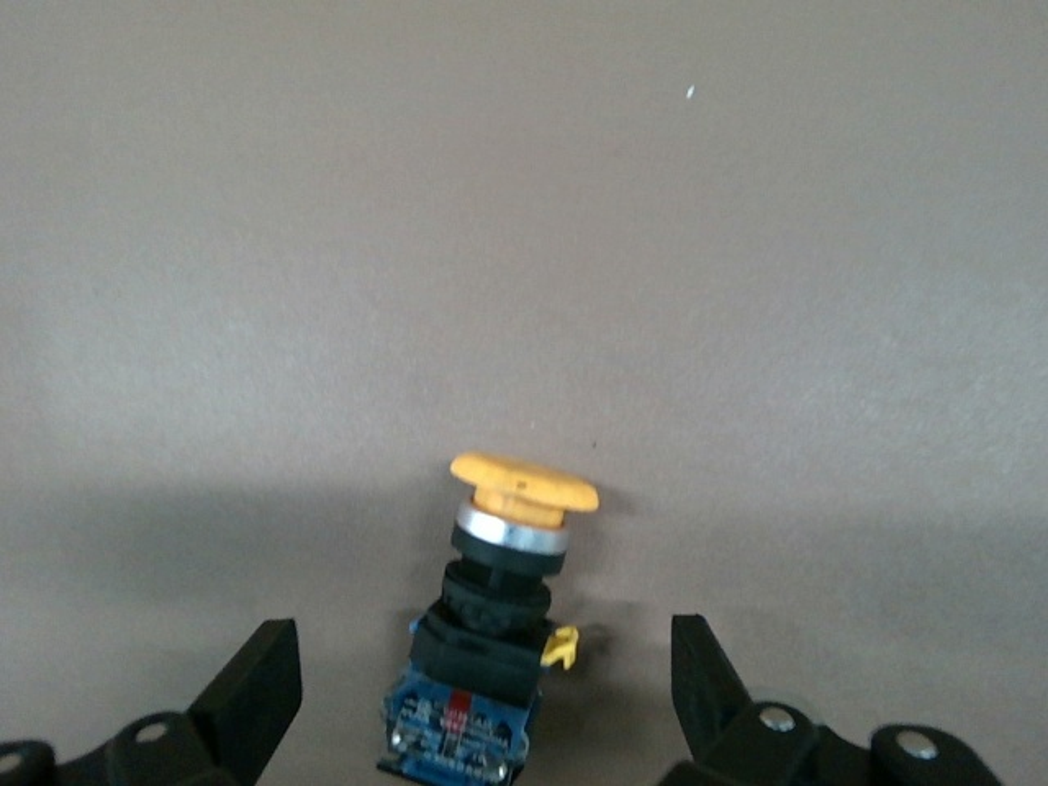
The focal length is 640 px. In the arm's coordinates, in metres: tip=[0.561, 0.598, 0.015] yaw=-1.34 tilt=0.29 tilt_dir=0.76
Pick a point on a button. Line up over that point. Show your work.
Button: pixel (501, 590)
Where the gripper would land: (486, 626)
Gap right in the picture ~ 0.006 m
Gap up in the picture ~ 0.011 m
Picture right, in the arm's axes = (cos(yaw), sin(yaw)) = (cos(-1.34), sin(-1.34)) = (0.229, -0.973)
Picture up, in the arm's axes = (-sin(yaw), cos(yaw)) = (0.973, 0.229)
Move = gap right * picture right + gap up * picture up = 0.006 * (0.229, -0.973) + 0.011 * (0.973, 0.229) = (0.012, -0.003) m
New position = tip + move = (0.561, 0.598) + (0.012, -0.003) = (0.573, 0.595) m
Distance to move = sqrt(0.012**2 + (-0.003)**2) = 0.012 m
Already lined up (within 0.02 m)? 0.012 < 0.02, so yes
